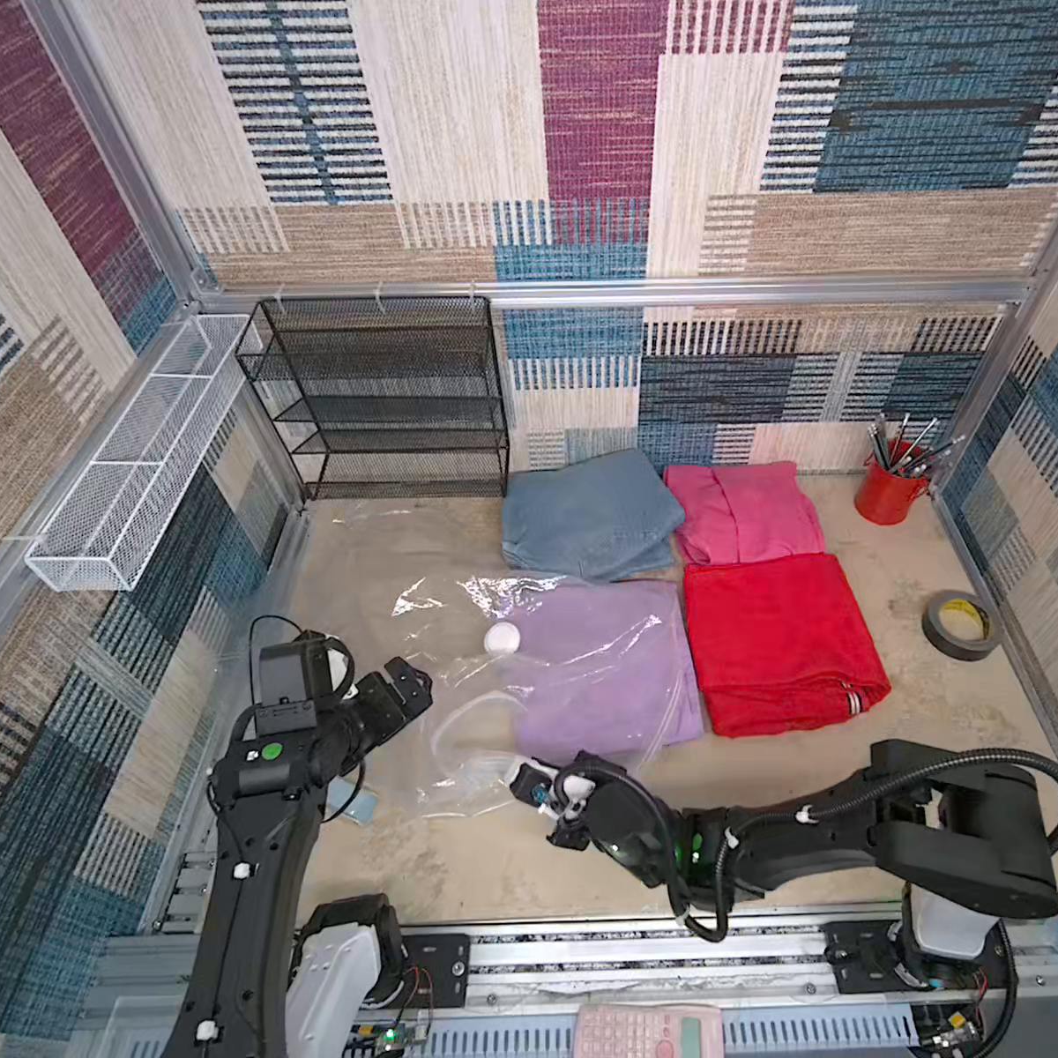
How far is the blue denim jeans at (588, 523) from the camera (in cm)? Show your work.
Opposite edges: (502, 546), (675, 500)
Physical span ≈ 29.5 cm
Apparent span = sqrt((675 - 502)^2 + (546 - 500)^2) = 179 px
Focal length ≈ 670 px
Distance from the camera = focal length * physical span / apparent span = 670 * 29.5 / 179 = 110.4 cm
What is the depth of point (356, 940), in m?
0.621
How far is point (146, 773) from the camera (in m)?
0.846
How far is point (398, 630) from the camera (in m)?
0.970
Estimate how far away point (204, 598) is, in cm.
98.0
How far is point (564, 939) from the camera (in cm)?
78.3
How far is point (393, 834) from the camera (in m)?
0.852
